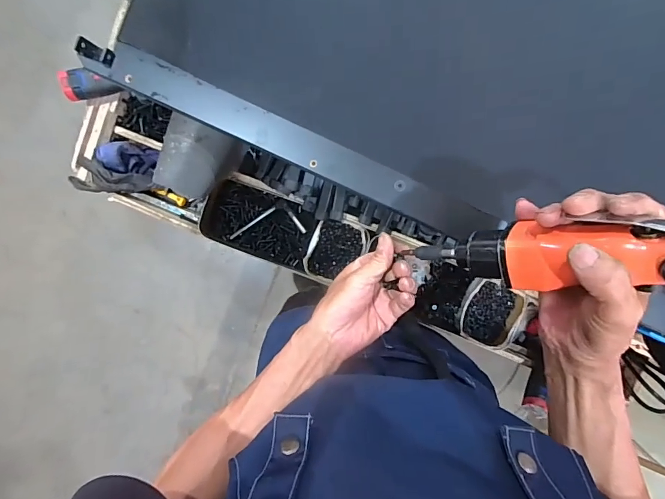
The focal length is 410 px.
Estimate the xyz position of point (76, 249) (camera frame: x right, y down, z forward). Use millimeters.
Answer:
(-942, 1, 1498)

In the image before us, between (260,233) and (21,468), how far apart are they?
1.636m

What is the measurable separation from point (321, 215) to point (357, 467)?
0.516 meters

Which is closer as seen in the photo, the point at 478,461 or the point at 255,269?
the point at 478,461

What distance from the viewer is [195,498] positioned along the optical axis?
37.3 cm

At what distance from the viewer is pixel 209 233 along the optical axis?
0.811 metres

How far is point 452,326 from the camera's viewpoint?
31.47 inches

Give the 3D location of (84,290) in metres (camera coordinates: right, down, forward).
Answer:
(-0.916, 0.151, 1.503)

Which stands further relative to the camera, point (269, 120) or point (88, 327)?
point (88, 327)

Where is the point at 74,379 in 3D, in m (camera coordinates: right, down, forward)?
(-0.962, 0.486, 1.520)

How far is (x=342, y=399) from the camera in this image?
1.199ft

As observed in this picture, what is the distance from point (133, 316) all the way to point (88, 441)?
52.0 cm

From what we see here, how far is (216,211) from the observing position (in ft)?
2.653

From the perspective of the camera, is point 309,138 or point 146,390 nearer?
point 309,138

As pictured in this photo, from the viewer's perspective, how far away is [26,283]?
149.4cm

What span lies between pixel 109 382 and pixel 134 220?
61.5cm

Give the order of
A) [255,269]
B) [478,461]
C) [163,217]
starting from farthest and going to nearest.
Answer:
[255,269], [163,217], [478,461]

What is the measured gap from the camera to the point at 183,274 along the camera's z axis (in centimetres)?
146.4

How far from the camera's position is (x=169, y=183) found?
1.855 feet

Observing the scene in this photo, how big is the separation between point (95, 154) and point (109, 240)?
0.770 meters

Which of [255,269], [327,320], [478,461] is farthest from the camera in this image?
[255,269]

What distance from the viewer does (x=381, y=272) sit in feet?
1.433

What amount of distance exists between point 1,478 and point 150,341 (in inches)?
35.54
